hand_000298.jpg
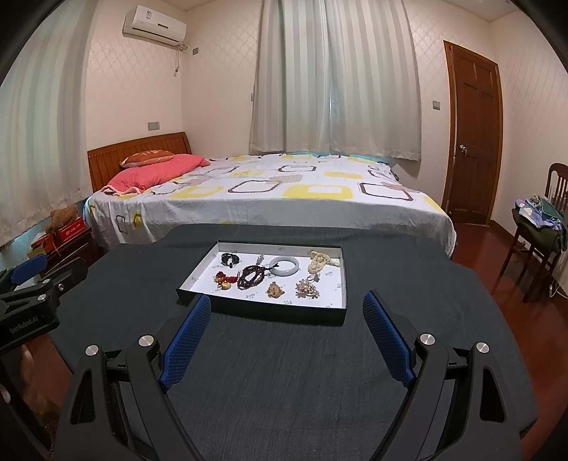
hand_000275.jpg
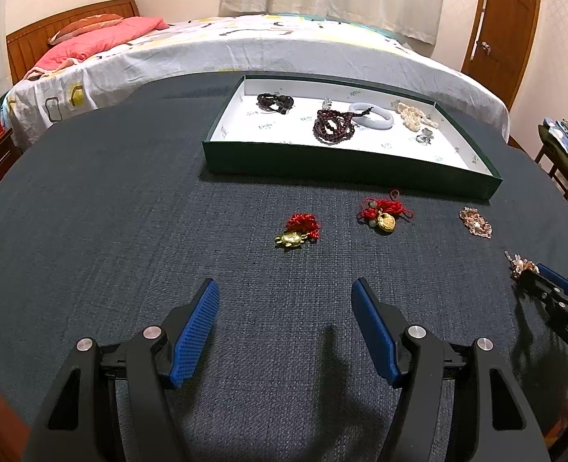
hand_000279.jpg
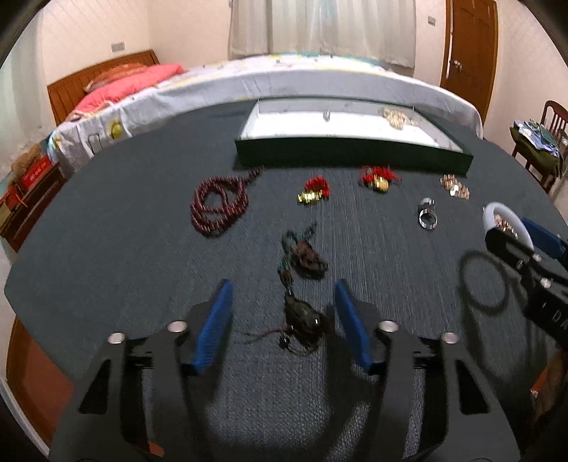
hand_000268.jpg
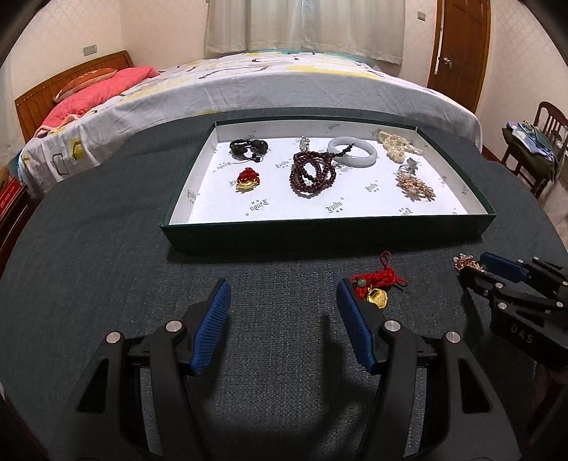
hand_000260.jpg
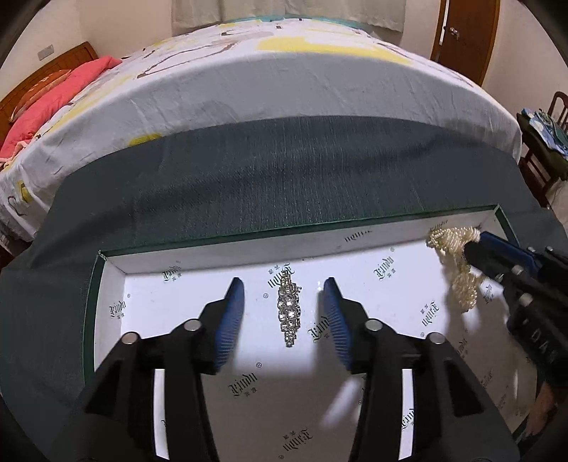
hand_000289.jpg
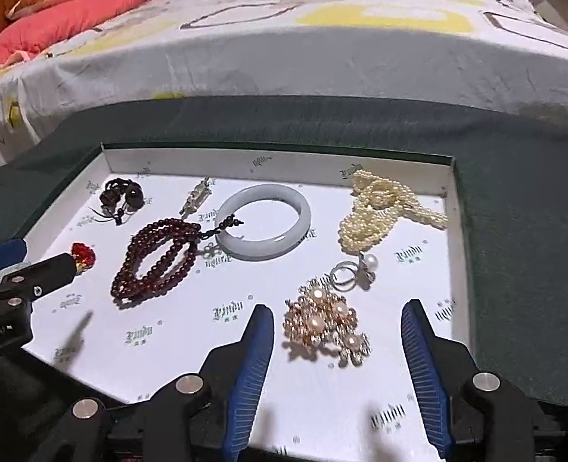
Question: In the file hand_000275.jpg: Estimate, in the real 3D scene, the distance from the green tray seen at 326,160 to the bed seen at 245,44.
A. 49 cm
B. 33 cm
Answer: A

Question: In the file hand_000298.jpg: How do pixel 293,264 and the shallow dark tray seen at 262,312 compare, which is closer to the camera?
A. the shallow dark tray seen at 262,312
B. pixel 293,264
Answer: A

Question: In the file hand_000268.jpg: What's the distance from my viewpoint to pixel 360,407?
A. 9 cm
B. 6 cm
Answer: A

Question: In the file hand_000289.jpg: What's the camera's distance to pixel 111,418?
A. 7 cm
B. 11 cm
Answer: A

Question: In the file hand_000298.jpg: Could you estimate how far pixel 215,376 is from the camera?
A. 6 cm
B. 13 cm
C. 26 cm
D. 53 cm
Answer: C

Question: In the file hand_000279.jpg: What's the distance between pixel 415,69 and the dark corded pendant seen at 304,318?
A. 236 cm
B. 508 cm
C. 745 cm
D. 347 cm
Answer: A

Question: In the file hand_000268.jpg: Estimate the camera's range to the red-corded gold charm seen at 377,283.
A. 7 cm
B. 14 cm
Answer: B

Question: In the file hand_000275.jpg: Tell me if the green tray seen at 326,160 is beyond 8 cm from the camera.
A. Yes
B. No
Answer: A

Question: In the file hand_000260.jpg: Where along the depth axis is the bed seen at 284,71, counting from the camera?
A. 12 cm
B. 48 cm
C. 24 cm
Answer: C

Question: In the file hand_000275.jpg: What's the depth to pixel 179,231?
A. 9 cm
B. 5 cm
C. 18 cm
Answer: C

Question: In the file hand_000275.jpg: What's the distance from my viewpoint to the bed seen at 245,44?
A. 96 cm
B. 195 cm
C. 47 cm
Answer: C

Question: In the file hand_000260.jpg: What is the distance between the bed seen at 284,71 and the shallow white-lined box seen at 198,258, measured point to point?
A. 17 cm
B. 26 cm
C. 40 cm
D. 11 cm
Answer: B

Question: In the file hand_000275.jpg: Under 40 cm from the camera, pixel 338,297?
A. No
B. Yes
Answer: B

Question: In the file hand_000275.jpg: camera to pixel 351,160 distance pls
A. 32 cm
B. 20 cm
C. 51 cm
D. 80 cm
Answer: B

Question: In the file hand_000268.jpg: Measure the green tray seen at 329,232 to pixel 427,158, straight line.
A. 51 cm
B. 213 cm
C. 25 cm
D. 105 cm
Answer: C

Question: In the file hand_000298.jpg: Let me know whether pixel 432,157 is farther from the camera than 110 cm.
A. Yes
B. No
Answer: A

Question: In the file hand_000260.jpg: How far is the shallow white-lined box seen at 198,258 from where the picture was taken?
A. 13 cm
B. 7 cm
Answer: A

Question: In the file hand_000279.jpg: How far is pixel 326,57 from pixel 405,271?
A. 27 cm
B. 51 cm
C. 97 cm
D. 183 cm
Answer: D

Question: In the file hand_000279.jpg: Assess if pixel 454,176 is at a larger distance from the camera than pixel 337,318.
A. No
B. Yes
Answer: B

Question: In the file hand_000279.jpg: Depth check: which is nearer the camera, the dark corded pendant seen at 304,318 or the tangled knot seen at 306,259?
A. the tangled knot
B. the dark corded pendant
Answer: B

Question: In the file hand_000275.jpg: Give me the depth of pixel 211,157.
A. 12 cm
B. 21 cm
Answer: B

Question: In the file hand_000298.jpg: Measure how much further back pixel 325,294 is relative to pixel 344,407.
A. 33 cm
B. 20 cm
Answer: B

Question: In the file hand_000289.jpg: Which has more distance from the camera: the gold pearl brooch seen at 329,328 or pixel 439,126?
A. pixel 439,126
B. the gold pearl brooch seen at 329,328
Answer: A

